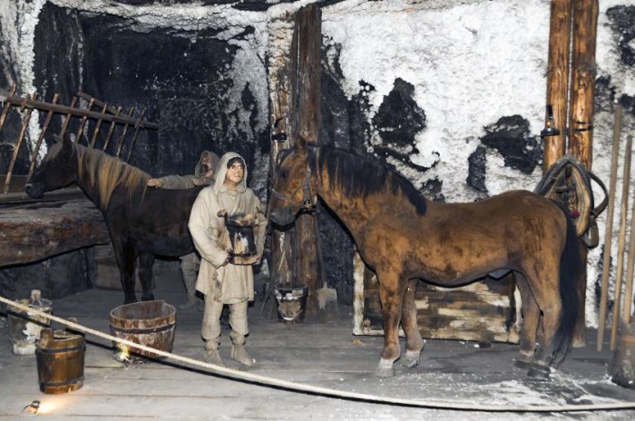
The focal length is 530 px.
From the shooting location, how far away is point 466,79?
6172 millimetres

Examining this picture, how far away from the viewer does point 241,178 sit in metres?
4.59

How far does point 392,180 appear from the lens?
448 centimetres

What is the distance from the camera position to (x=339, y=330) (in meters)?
5.89

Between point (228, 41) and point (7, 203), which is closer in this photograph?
point (7, 203)

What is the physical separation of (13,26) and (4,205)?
2.25 m

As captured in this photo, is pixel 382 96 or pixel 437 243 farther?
pixel 382 96

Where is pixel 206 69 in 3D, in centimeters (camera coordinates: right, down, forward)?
(-162, -206, 773)

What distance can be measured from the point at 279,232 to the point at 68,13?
13.7ft

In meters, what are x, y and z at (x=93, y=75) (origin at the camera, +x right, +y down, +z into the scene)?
(-3.30, -1.99, 7.81)

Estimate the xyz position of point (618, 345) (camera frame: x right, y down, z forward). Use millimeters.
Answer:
(2478, 1110, 4359)

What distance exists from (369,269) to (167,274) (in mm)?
4567

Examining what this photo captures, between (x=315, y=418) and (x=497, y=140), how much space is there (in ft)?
12.9

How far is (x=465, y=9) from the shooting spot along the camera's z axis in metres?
6.10

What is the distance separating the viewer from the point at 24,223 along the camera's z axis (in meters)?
5.43

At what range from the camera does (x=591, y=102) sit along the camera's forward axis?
5418 millimetres

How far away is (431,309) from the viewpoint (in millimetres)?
5297

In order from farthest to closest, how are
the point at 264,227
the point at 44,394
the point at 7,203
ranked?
the point at 7,203, the point at 264,227, the point at 44,394

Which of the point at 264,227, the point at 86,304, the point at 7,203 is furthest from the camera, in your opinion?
the point at 86,304

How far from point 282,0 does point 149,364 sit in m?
4.56

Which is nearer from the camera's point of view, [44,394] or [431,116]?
[44,394]

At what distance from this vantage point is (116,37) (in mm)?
7855

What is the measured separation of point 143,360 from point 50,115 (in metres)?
3.06
